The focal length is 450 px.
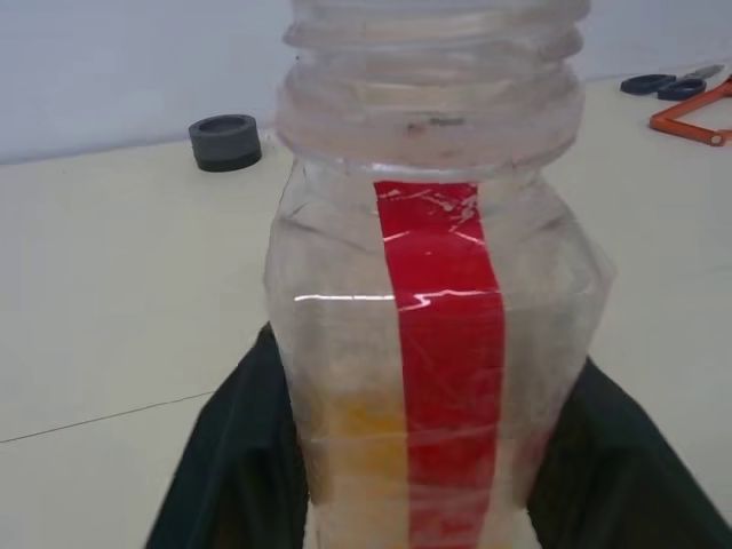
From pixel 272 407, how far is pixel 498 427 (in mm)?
31

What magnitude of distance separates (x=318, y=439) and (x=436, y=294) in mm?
28

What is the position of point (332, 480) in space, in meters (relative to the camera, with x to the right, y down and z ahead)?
(-0.005, 0.031, 0.068)

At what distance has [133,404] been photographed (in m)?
0.208

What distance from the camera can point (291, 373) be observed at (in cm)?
6.6

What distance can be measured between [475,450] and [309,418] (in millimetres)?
24

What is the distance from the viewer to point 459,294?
0.059 m

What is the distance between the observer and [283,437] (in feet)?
0.202

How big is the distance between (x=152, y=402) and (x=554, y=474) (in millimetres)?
193

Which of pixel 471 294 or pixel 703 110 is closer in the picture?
pixel 471 294

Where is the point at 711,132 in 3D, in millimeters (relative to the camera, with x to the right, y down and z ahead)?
(296, -125, 383)

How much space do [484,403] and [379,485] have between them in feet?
0.067

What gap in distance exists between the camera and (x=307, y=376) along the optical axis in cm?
6.4

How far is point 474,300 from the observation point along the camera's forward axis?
2.28 inches

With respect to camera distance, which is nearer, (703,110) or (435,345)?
(435,345)

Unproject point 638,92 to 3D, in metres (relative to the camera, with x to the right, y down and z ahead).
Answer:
(0.303, -0.208, 0.498)

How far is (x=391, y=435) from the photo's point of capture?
0.063 meters

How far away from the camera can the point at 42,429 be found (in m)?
0.200

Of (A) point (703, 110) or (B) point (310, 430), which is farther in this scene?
(A) point (703, 110)

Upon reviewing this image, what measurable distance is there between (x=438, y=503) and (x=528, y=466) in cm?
1.5

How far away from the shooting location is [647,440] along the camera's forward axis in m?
0.063
